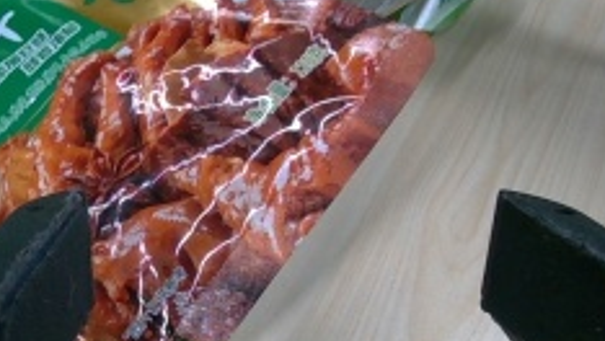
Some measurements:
Checking the red pouch at x=210, y=176 against the spot at x=324, y=11, the one with less depth is the red pouch at x=210, y=176.
A string stretched from the spot at x=73, y=241 to the red pouch at x=210, y=176 would measure 91 mm.
The spot at x=76, y=249 lies at roughly 86 mm from the camera.
The range from the camera to the spot at x=182, y=207 is 171 mm.
The spot at x=267, y=306 sits 180 mm from the camera.
The camera's distance to the spot at x=73, y=241 comes out to 85 mm.
Between the spot at x=391, y=135 and the spot at x=531, y=257, the one lying at greater depth is the spot at x=391, y=135.
